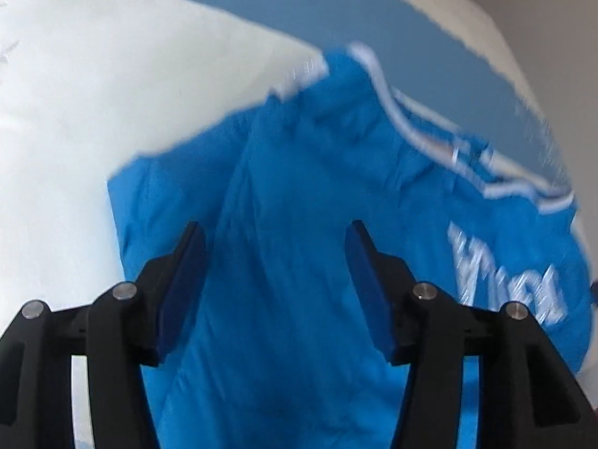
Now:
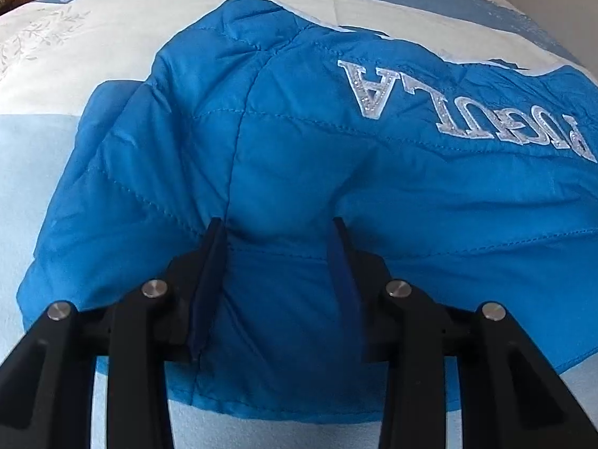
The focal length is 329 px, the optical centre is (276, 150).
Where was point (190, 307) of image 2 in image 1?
on the gripper
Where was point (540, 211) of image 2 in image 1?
out of view
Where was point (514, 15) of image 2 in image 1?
[540, 125]
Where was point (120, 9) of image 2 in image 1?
[60, 71]
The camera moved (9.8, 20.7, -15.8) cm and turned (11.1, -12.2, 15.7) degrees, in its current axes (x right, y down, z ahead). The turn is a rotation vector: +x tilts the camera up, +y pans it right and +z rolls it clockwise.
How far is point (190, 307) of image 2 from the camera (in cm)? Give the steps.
In image 1: it moves with the camera, so can't triangulate
Depth by eye ~ 7.1 cm
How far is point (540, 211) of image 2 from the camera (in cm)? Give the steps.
In image 1: out of view, so can't triangulate
Depth by eye ~ 12.8 cm
